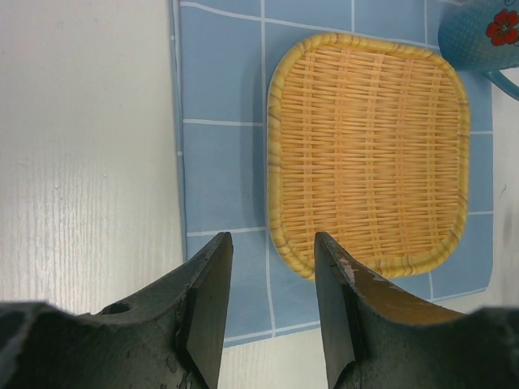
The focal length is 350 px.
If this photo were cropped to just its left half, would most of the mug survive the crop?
No
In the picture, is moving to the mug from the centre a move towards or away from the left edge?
Away from
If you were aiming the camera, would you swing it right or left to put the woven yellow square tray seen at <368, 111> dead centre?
Right
